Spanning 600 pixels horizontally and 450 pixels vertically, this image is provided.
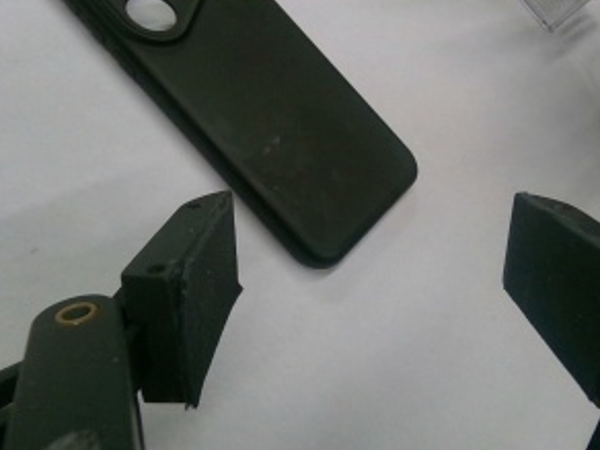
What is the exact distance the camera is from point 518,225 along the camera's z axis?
10.1cm

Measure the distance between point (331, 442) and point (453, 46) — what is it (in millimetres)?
229

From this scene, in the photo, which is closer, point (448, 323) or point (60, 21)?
point (60, 21)

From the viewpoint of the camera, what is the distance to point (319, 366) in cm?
15.4

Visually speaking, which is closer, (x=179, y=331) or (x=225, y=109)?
(x=179, y=331)

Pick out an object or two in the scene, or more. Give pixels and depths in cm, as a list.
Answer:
- black phone case (272, 116): 17.4 cm

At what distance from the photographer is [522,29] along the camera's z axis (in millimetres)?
309

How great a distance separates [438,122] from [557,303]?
0.532ft

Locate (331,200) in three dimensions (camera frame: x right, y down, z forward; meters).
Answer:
(0.012, -0.009, 0.171)

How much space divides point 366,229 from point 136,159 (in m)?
0.088

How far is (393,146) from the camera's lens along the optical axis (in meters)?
0.194

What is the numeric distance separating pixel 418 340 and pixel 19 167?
150mm

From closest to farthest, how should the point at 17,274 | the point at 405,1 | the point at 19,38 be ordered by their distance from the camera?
the point at 17,274
the point at 19,38
the point at 405,1

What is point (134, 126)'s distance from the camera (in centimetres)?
15.9

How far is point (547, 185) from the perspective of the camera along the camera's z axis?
9.83 inches

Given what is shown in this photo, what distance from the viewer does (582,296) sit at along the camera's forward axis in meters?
0.078

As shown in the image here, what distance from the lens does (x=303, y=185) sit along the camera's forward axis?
0.168m

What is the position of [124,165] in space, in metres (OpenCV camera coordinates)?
(-0.059, -0.020, 0.153)
